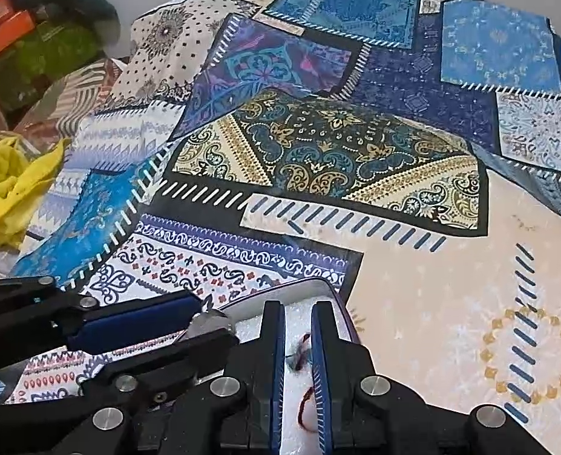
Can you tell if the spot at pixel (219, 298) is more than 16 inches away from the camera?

no

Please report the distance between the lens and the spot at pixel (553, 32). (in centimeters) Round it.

~42 centimeters

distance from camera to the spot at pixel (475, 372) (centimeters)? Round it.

~15 centimeters

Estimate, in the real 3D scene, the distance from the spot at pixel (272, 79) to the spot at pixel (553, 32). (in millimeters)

~471 millimeters

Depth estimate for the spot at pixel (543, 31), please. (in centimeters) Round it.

~42 centimeters

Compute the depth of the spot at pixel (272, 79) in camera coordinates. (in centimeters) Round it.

~44 centimeters

